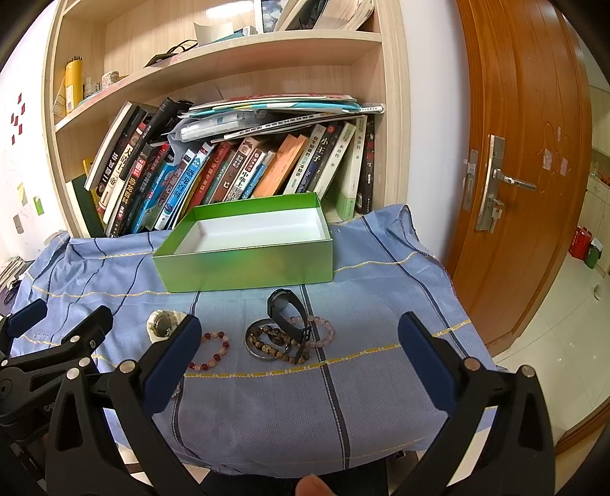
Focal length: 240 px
Q1. farther from camera: the spot at pixel column 282, row 306 than the spot at pixel column 120, row 155? Format: JSON
A1. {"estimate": false}

Q2. which is deeper the spot at pixel column 463, row 156 or the spot at pixel column 377, row 347
Format: JSON
A2. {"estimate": "spot at pixel column 463, row 156"}

Q3. Does the gap between the lens and the spot at pixel column 210, row 161 exceed 30 inches? Format: JSON
A3. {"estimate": false}

